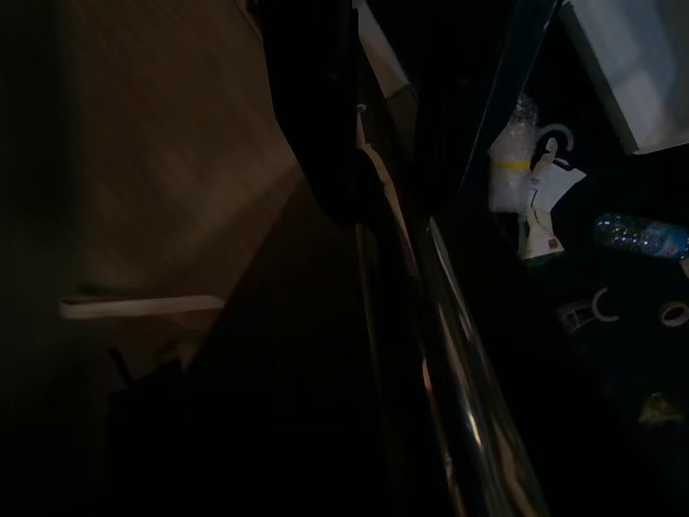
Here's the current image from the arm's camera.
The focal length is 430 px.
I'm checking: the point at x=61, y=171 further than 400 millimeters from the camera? Yes.
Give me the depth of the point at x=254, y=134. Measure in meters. The depth is 0.687 meters.
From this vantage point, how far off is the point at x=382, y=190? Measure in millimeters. Looks like 85 millimeters.
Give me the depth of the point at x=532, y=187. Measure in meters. About 0.628 meters.
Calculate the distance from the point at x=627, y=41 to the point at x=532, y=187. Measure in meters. ~0.210 meters
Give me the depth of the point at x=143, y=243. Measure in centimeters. 80.9 centimeters.
